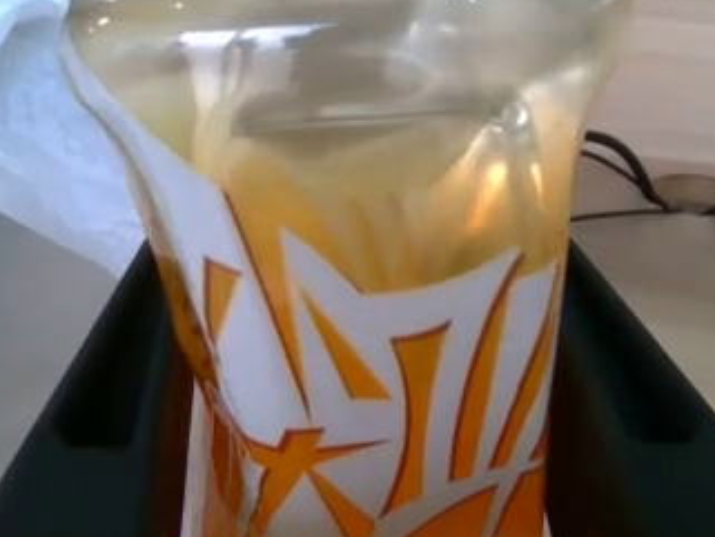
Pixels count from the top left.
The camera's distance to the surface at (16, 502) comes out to 70 millimetres.
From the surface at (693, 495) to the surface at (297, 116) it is 54 millimetres.
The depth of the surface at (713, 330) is 273 millimetres.
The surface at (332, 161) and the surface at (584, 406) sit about 42 millimetres from each other.
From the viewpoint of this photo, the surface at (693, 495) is 75 millimetres away.
